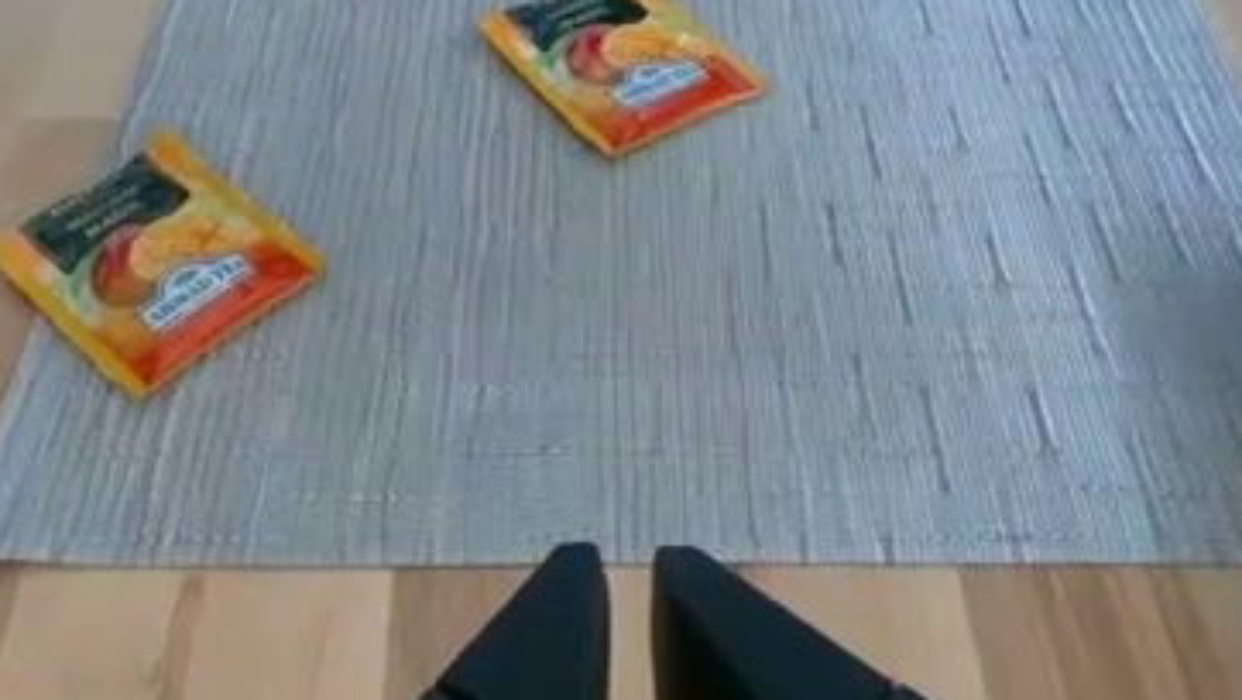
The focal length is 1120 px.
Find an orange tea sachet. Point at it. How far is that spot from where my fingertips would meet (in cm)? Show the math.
Where the fingertips would meet: pixel (652, 586), depth ≈ 10.9 cm
Orange tea sachet: pixel (156, 259), depth ≈ 31.0 cm
Forward = object depth - fingertip depth = 31.0 - 10.9 = 20.1 cm
Right of the fingertips ≈ -11.9 cm
Down from the fingertips ≈ -5.7 cm
Straight-line distance = √(forward² + right² + down²) = √(20.1² + (-11.9)² + (-5.7)²) = 24.0 cm
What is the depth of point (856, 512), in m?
0.267
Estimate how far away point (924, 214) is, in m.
0.324
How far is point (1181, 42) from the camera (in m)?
0.370
